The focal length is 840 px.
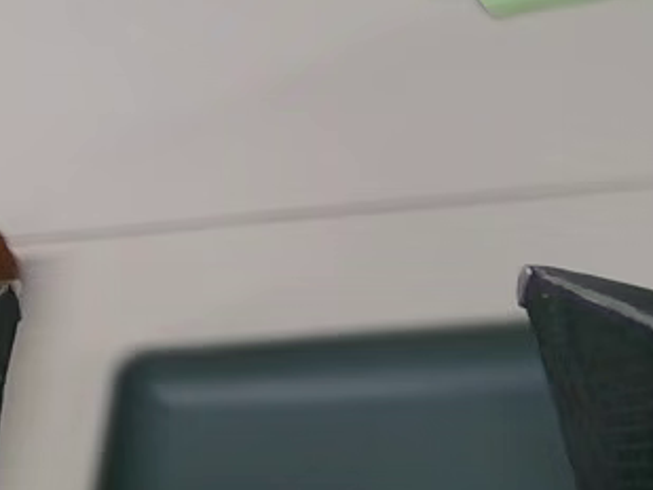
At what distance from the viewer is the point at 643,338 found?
0.08 meters

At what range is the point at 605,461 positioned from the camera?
0.09 meters

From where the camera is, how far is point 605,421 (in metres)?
0.09

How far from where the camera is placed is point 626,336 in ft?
0.28

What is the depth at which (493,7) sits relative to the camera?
0.845 ft

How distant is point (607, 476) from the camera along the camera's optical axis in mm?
89

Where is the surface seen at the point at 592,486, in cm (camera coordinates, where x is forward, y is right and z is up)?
(9.3, 2.7, -2.5)

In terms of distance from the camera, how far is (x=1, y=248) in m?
0.18

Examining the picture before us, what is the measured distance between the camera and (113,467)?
14.9cm

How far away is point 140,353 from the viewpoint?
0.526 feet
